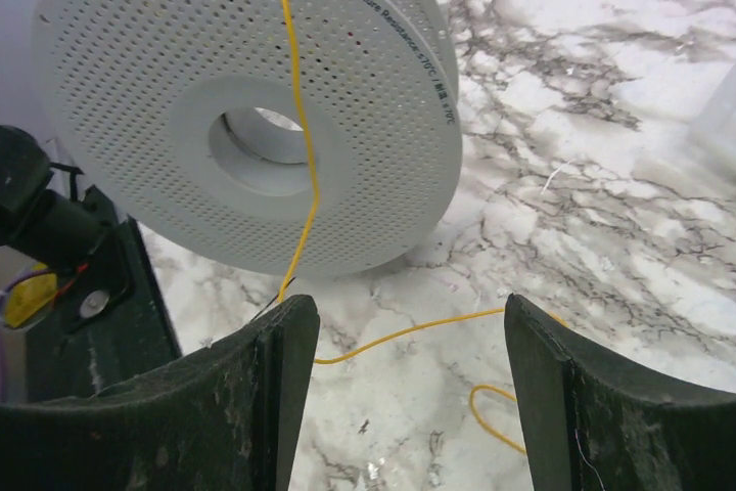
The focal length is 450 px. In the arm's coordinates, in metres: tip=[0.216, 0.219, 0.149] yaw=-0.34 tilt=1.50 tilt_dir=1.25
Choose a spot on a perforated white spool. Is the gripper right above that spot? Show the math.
Perforated white spool: at (149, 65)
Where the gripper would land: (482, 413)
Error right in the image: about -0.100 m
Error up in the image: about 0.102 m
Image right, in the arm's axes = (cos(yaw), sin(yaw)) = (cos(-0.34), sin(-0.34)) = (0.943, -0.333)
Image up, in the arm's axes = (-sin(yaw), cos(yaw)) = (0.333, 0.943)
Move = error right * image right + error up * image up = -0.100 * (0.943, -0.333) + 0.102 * (0.333, 0.943) = (-0.060, 0.129) m
Goal = tip + move = (0.216, 0.219) + (-0.060, 0.129) = (0.156, 0.348) m
Distance to move = sqrt((-0.060)^2 + 0.129^2) = 0.142 m
Lined up (within 0.02 m)? 0.142 >= 0.02, so no
